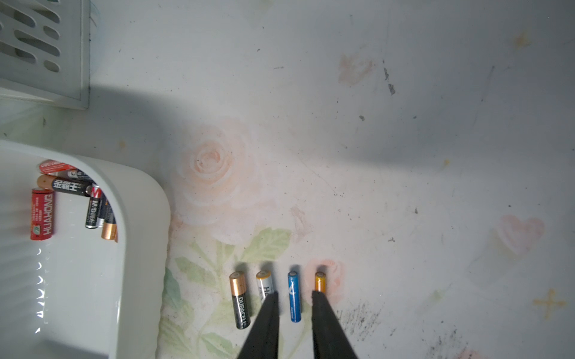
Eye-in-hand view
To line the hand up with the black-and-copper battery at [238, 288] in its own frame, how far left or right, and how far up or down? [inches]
Go 1.9 inches to the left and 3.1 inches down.
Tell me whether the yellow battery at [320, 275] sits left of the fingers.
no
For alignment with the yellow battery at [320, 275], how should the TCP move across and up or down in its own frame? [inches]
The sideways and vertical offset from the gripper's axis to the yellow battery at [320, 275] is 1.1 inches to the right and 2.6 inches down.
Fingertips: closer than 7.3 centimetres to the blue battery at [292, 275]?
no
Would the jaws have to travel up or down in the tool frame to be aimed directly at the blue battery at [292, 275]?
In the gripper's frame, the vertical direction toward the blue battery at [292, 275] is down.
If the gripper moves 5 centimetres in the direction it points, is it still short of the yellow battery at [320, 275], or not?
yes
